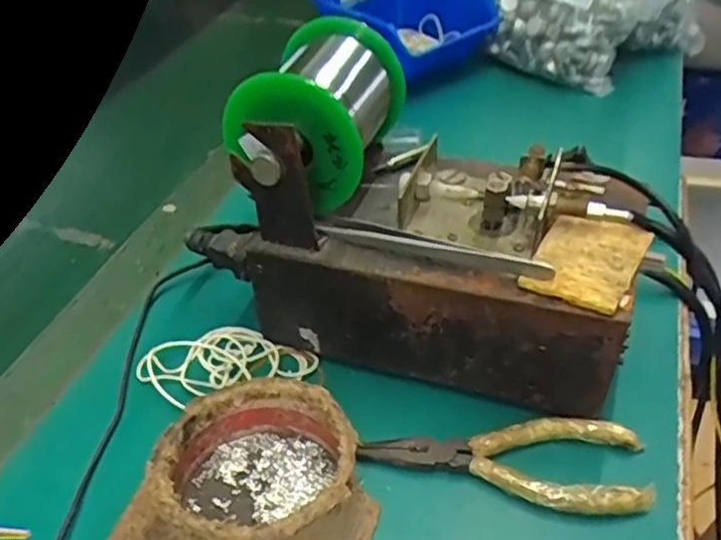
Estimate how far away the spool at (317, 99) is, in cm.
33.8
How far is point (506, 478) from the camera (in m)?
0.30
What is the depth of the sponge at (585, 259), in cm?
29.4
